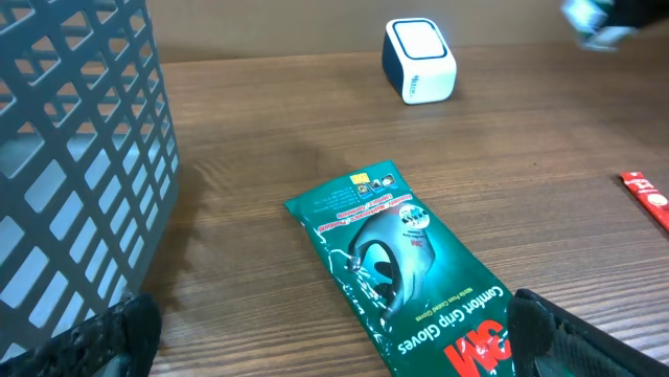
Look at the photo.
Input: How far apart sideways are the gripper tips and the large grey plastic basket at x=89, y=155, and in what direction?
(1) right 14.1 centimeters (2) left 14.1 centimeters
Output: (2)
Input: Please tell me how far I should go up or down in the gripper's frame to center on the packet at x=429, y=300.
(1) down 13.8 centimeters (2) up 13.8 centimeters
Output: (1)
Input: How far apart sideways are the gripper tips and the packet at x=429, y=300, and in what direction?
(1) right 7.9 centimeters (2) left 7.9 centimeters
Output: (1)
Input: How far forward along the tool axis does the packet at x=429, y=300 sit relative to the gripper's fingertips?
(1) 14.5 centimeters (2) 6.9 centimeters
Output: (1)
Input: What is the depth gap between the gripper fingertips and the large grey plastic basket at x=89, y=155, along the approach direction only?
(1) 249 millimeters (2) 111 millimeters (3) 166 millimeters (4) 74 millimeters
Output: (2)
